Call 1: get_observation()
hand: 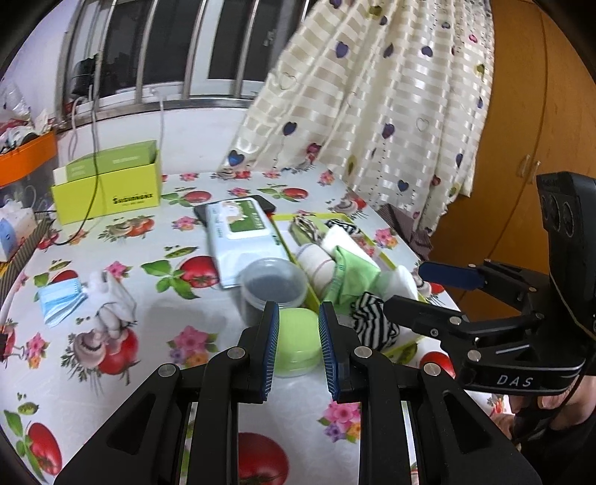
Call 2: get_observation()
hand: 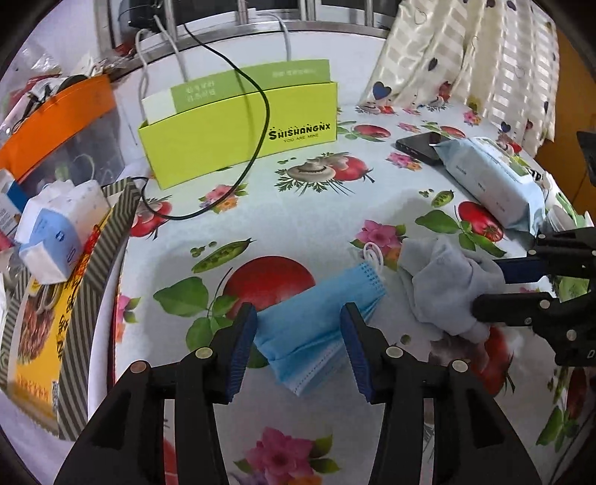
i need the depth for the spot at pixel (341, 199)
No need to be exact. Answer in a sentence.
Along the camera's viewing axis, the spot at pixel (341, 199) is 9 inches out.

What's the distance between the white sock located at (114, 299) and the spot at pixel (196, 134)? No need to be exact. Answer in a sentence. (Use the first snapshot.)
In the real scene, the white sock located at (114, 299) and the spot at pixel (196, 134) are separated by 20 inches, point to point.

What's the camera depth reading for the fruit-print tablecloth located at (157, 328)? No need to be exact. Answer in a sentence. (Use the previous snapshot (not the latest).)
The photo places the fruit-print tablecloth located at (157, 328) at a depth of 9 inches.

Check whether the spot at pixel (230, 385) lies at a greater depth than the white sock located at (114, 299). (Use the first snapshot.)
no

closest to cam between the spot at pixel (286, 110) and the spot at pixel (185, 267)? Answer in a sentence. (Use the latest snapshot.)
The spot at pixel (286, 110) and the spot at pixel (185, 267) differ in depth, and the closer of them is the spot at pixel (185, 267).

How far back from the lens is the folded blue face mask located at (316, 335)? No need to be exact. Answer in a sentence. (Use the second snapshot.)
From where the picture was taken, the folded blue face mask located at (316, 335) is about 5 inches away.

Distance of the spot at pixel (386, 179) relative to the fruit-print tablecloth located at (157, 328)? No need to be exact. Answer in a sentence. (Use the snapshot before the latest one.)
A string stretched from the fruit-print tablecloth located at (157, 328) to the spot at pixel (386, 179) would measure 35 inches.

